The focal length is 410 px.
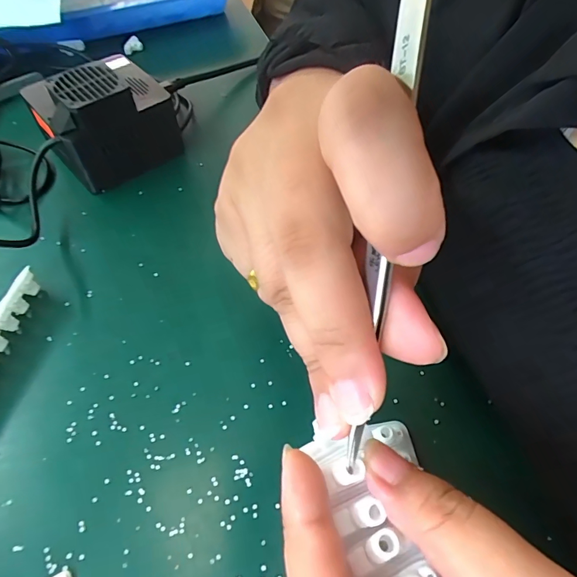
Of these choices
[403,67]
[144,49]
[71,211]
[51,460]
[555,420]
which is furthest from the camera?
[144,49]

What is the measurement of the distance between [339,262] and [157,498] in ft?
0.472

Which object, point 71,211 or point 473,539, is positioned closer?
point 473,539

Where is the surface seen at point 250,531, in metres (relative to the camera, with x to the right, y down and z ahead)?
(-0.016, 0.103, 0.173)

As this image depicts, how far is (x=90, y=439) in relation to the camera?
192 millimetres

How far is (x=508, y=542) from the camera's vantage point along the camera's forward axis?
10.3 centimetres

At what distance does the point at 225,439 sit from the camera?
0.194m

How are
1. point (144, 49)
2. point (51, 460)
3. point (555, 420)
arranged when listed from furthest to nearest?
1. point (144, 49)
2. point (51, 460)
3. point (555, 420)

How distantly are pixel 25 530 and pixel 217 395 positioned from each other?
0.313 feet

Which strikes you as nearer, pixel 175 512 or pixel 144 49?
pixel 175 512

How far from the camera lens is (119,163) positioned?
27.4 centimetres

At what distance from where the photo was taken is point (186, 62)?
0.430 metres

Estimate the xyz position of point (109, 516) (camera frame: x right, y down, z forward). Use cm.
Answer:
(-7.7, 9.8, 17.5)

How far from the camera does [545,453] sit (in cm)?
15.6

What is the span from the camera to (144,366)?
0.697 feet

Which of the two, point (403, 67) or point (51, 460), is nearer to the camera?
point (403, 67)

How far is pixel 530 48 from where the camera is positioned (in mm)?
206

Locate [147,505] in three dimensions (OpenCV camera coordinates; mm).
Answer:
(-62, 95, 177)

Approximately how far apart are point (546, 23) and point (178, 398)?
0.259 metres

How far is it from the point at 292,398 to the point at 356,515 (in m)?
0.084

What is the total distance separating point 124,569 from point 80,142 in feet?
0.761

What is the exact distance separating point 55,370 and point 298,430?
0.422 ft

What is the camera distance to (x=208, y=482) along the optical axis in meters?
0.183
